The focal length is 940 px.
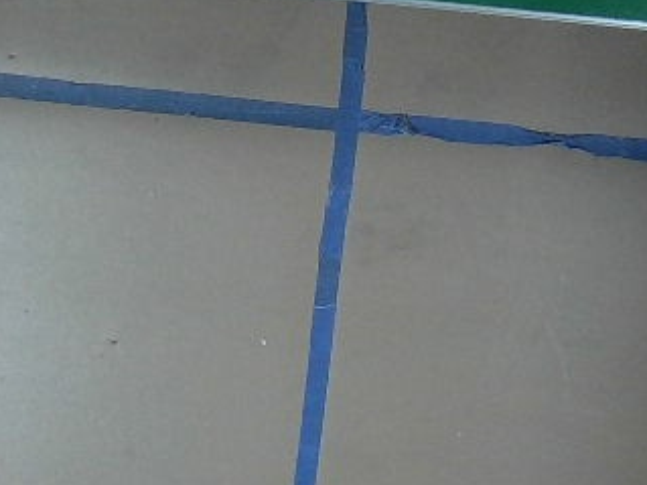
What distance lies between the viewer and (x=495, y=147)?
420mm

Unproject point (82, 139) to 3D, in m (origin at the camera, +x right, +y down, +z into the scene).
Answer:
(-0.105, -0.045, 0.406)

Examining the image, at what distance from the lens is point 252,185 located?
1.363 ft

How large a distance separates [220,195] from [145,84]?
0.06m

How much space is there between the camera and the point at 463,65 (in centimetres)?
41.1

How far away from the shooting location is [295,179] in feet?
1.37

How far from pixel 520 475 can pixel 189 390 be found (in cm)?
16.2

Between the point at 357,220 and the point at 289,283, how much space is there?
0.138ft

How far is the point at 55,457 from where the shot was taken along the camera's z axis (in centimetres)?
43.5

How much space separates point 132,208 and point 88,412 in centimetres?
9.8

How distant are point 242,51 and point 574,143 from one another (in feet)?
0.50

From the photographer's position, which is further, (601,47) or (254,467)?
(254,467)

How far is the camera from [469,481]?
0.45 m

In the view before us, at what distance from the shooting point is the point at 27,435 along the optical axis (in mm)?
431

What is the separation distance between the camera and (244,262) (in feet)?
1.39

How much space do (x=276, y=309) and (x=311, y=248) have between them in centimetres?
3.2

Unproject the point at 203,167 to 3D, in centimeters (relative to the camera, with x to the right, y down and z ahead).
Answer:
(-5.3, -3.3, 41.2)

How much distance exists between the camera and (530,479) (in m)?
0.46

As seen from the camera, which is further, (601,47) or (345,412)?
(345,412)

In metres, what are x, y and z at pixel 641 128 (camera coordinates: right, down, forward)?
(0.141, -0.051, 0.423)
